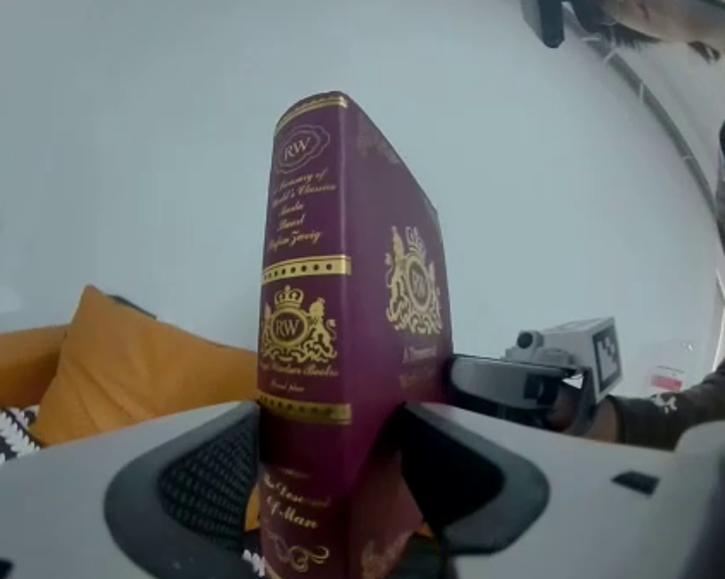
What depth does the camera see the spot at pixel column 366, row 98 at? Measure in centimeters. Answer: 73 centimeters
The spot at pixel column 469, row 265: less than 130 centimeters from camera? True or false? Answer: true
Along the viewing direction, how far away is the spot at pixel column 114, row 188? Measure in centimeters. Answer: 56 centimeters
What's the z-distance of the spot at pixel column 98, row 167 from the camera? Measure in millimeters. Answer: 535 millimeters
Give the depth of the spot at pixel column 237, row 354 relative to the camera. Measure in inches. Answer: 21 inches
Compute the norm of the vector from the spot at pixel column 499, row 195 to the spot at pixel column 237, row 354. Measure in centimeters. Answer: 92 centimeters
